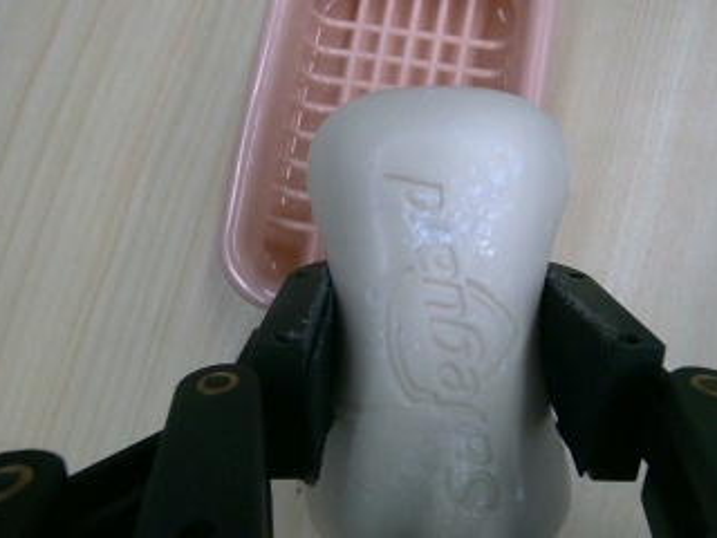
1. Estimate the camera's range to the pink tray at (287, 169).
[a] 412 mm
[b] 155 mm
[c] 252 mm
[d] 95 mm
b
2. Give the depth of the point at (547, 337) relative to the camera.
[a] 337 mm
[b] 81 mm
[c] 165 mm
b
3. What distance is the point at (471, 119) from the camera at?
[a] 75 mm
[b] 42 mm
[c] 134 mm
a
